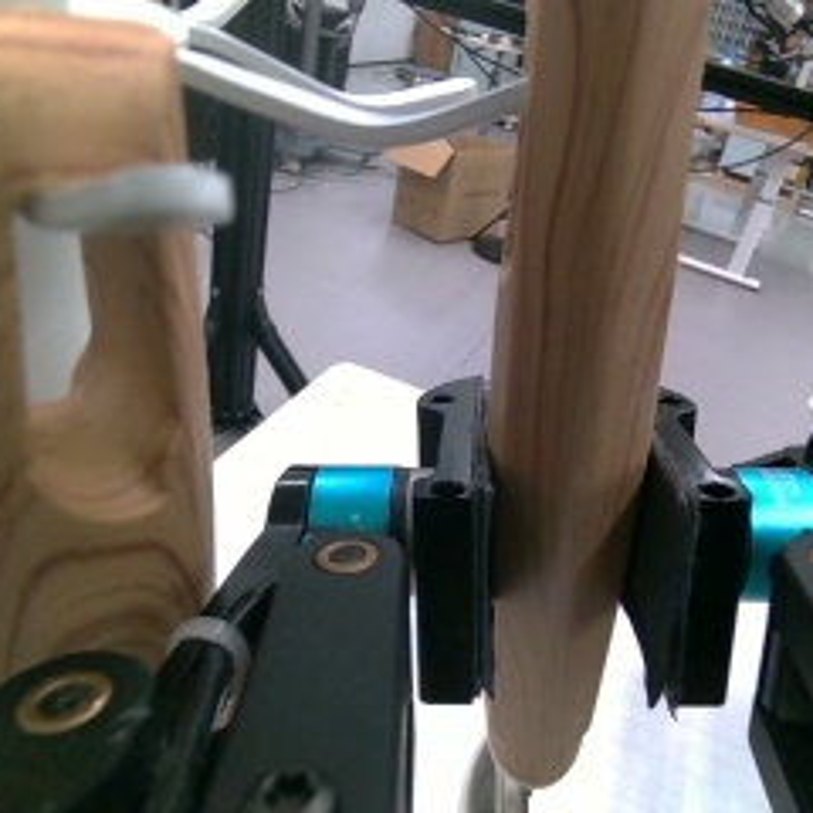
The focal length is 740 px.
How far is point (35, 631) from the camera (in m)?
0.066
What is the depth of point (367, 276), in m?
2.567
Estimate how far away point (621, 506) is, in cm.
8.9
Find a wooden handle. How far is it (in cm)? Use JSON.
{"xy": [614, 49], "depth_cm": 6.5}
